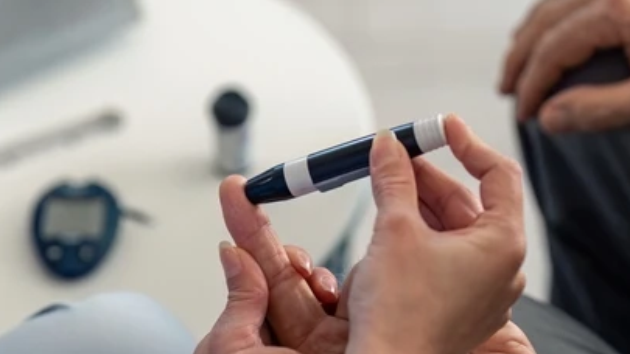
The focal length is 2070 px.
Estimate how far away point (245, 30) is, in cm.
130.4
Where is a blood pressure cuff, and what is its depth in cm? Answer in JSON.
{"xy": [16, 16], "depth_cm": 128.3}
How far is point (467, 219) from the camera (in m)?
0.996
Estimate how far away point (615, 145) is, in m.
1.166
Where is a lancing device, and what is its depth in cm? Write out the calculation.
Position in the image: (341, 163)
Edge pixels: (248, 194), (445, 128)
Size in pixels = √((445 − 248)² + (194 − 128)²) = 208 px
True size ≈ 10.3 cm
Depth = focal length × true size ÷ size in pixels = 2070 × 10.3 ÷ 208 = 102.5 cm
